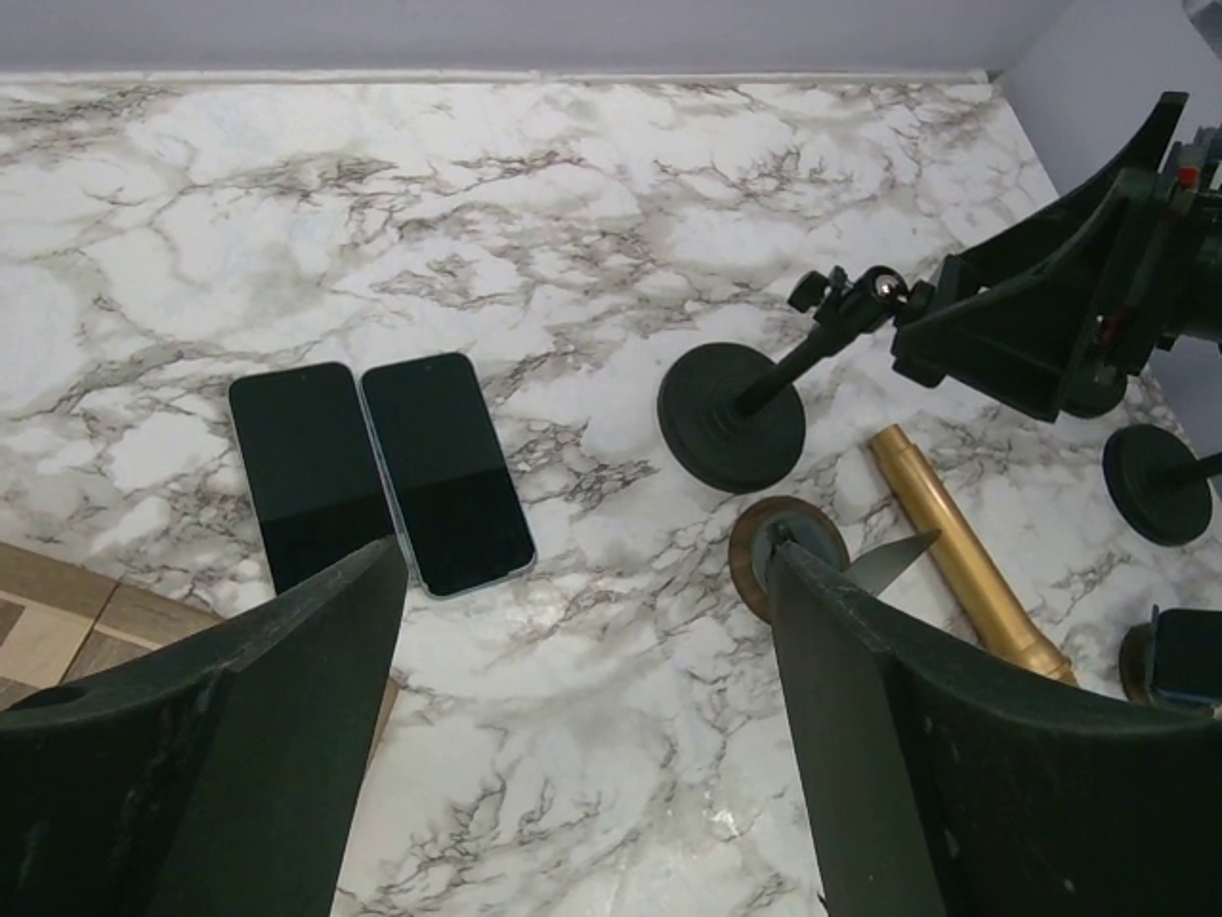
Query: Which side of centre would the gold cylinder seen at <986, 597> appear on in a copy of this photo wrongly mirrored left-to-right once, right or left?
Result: left
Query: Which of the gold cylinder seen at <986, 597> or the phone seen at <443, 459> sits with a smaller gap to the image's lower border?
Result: the gold cylinder
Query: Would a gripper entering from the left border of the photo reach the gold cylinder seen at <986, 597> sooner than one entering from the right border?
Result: no
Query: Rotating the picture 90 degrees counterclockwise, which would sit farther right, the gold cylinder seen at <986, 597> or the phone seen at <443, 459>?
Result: the gold cylinder
